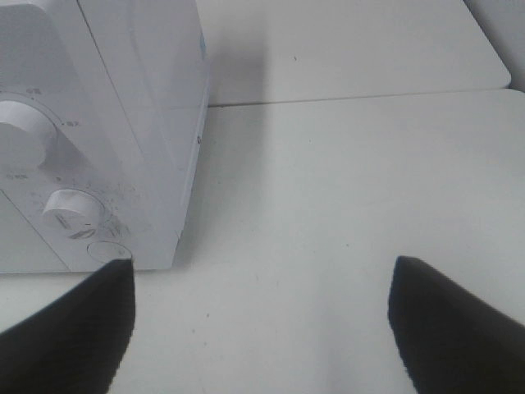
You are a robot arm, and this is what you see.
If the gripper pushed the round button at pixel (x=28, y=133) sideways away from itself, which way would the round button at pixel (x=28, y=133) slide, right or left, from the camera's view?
Left.
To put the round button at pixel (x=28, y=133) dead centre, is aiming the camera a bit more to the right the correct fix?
No.
